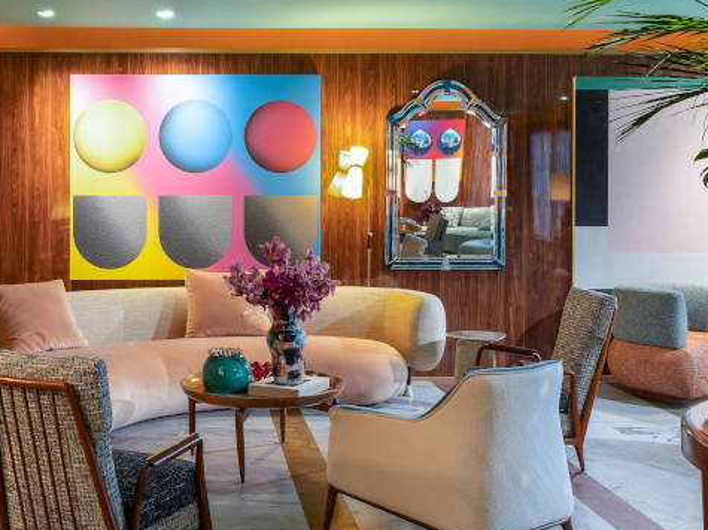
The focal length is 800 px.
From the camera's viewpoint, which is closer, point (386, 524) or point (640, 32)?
point (640, 32)

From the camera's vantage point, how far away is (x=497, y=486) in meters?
2.81

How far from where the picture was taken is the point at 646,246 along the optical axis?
659cm

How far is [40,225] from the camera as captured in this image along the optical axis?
580cm

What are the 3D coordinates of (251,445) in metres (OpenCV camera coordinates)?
(-0.59, 1.02, 4.53)

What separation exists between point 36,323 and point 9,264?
1305 mm

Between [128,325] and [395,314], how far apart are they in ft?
6.15

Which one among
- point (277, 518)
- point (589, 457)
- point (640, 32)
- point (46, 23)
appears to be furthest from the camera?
point (46, 23)

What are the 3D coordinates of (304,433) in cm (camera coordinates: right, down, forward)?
(-30, 99, 480)

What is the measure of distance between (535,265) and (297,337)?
3.20 meters

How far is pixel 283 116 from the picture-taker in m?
6.06

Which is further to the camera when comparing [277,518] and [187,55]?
[187,55]

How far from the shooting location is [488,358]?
230 inches

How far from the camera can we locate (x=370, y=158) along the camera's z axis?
20.4ft

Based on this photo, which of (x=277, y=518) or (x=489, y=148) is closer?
(x=277, y=518)

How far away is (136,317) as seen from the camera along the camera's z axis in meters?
5.48

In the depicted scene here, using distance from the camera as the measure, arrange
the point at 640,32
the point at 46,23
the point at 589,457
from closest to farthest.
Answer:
the point at 640,32, the point at 589,457, the point at 46,23

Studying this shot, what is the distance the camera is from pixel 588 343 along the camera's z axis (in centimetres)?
405

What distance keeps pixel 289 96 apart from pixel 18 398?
13.5 ft

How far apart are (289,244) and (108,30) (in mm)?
2179

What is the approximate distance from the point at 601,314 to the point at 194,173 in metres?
3.21

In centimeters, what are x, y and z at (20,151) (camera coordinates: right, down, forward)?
(-252, -86, 575)

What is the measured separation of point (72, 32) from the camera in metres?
5.88
